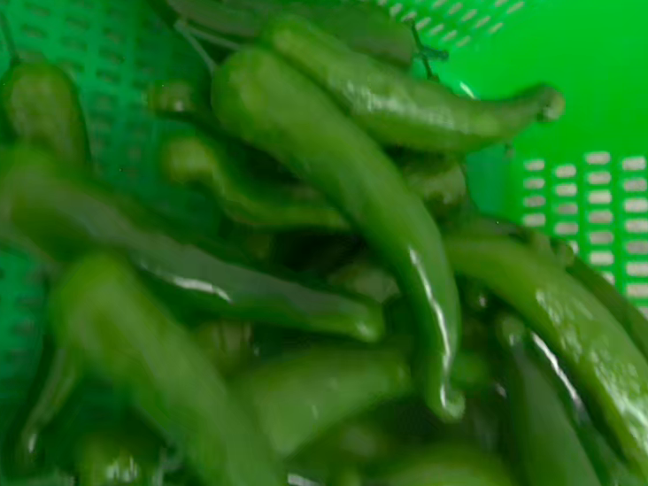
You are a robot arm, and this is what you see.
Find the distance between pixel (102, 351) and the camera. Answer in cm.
Close to 11.5 cm.

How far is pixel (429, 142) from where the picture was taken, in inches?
6.7 in from the camera.

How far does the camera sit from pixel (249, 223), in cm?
Somewhere near 15.4 cm.

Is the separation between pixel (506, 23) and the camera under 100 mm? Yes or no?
No

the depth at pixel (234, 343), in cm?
I'd say 14.5 cm.

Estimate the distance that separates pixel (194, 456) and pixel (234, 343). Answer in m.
Roughly 0.030 m.

